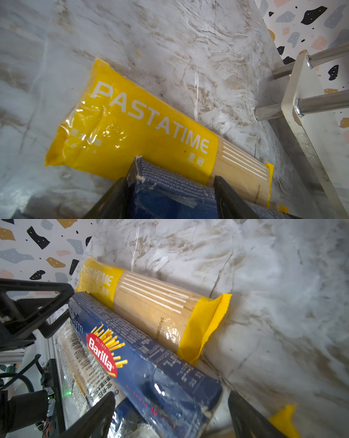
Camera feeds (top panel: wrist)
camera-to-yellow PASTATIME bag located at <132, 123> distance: 0.112 meters.
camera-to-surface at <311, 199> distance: 0.329 meters.
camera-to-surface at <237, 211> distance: 0.063 meters.
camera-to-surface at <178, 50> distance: 0.184 meters.
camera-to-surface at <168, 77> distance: 0.168 meters.
